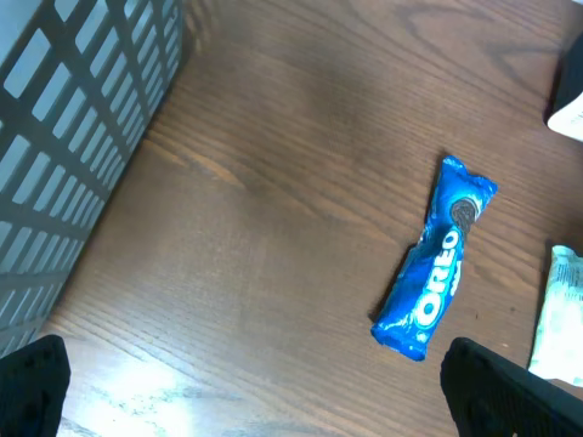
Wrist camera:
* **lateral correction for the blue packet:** right
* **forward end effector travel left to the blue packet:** 8.5 inches
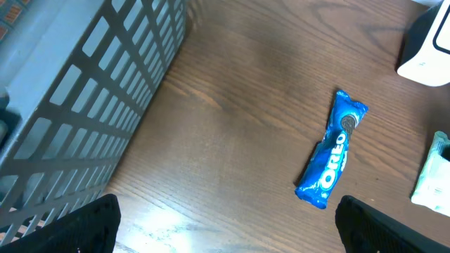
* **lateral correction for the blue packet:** right
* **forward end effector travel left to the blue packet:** 8.5 inches
